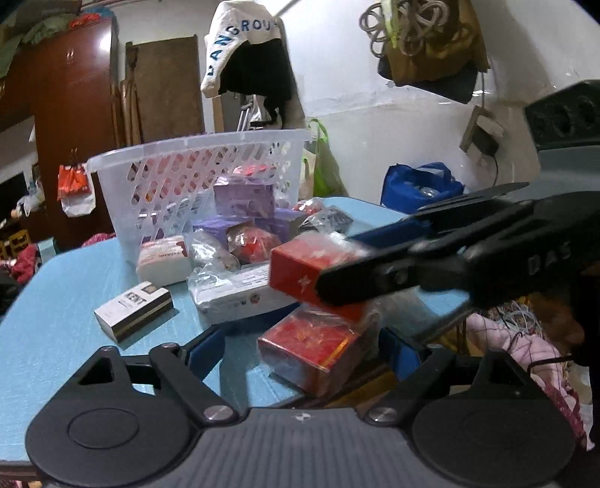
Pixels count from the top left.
[INFO] camera-to-spot at pixel column 456, row 250 distance: 9.0 centimetres.
[INFO] the spot at pixel column 211, row 125 z distance from camera: 257.7 centimetres.
[INFO] deeper object, the spot at pixel column 263, row 101 vs the spot at pixel column 507, row 103: The spot at pixel column 263, row 101.
[INFO] the spot at pixel column 305, row 341 range from camera: 12.8 centimetres.
